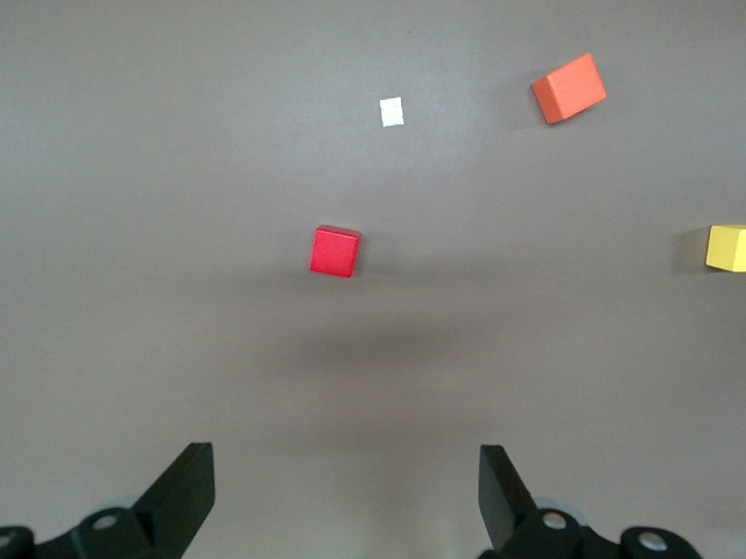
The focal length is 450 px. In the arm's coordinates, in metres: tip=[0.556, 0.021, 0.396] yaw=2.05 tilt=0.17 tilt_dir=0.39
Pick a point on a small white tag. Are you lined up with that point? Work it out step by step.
Small white tag: at (392, 113)
Going straight down, the gripper lands at: (372, 252)
Offset right in the image ≈ 0.026 m
Offset up in the image ≈ 0.161 m
Image right, in the arm's axes = (cos(yaw), sin(yaw)) = (cos(2.05), sin(2.05)) = (-0.461, 0.887)
Image up, in the arm's axes = (-sin(yaw), cos(yaw)) = (-0.887, -0.461)
Move = offset right × image right + offset up × image up = 0.026 × (-0.461, 0.887) + 0.161 × (-0.887, -0.461) = (-0.155, -0.051) m
Target = tip + move = (0.556, 0.021) + (-0.155, -0.051) = (0.401, -0.030) m
Distance to move = √((-0.155)² + (-0.051)²) = 0.163 m
Lined up (within 0.02 m)? 0.163 ≥ 0.02, so no
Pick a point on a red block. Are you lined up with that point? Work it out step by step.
Red block: at (335, 243)
Going straight down, the gripper lands at: (372, 252)
Offset right in the image ≈ -0.040 m
Offset up in the image ≈ 0.020 m
Image right, in the arm's axes = (cos(yaw), sin(yaw)) = (cos(2.05), sin(2.05)) = (-0.461, 0.887)
Image up, in the arm's axes = (-sin(yaw), cos(yaw)) = (-0.887, -0.461)
Move = offset right × image right + offset up × image up = -0.040 × (-0.461, 0.887) + 0.020 × (-0.887, -0.461) = (0.001, -0.045) m
Target = tip + move = (0.556, 0.021) + (0.001, -0.045) = (0.557, -0.024) m
Distance to move = √(0.001² + (-0.045)²) = 0.045 m
Lined up (within 0.02 m)? 0.045 ≥ 0.02, so no
